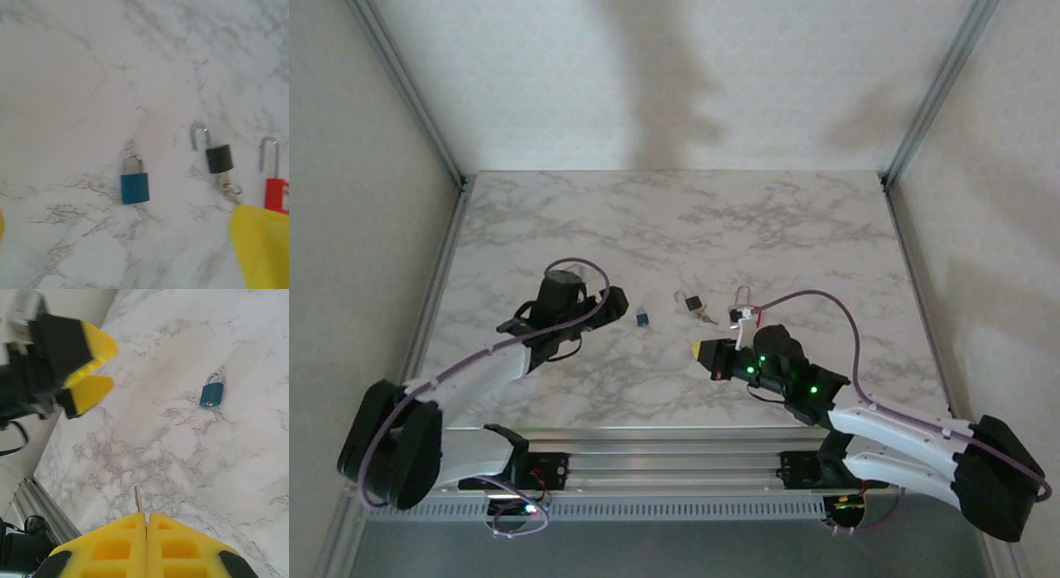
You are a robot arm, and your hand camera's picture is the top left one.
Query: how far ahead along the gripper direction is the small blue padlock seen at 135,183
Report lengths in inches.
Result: 3.5
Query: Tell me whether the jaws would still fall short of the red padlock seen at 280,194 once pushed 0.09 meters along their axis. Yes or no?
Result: Yes.
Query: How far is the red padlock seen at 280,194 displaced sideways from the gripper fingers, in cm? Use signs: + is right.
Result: +21.5
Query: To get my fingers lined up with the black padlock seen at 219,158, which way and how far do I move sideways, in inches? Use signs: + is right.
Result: +4.4
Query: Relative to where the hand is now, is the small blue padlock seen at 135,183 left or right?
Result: right
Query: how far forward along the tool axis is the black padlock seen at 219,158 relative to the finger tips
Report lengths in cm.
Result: 15.1
